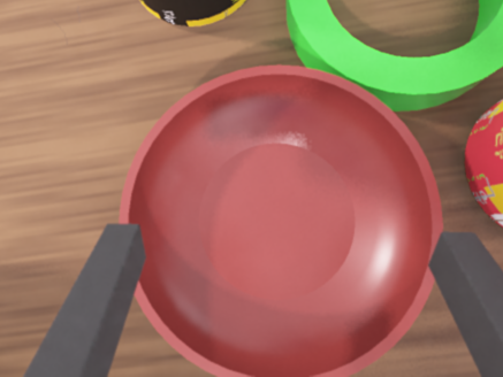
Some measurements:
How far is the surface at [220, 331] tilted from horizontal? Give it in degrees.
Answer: around 43 degrees
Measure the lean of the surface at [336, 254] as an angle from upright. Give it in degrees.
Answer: around 90 degrees
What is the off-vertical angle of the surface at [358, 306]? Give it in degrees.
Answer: around 54 degrees
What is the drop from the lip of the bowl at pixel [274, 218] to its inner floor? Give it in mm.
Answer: around 26 mm
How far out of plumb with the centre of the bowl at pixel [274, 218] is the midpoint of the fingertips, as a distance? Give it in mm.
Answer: around 9 mm
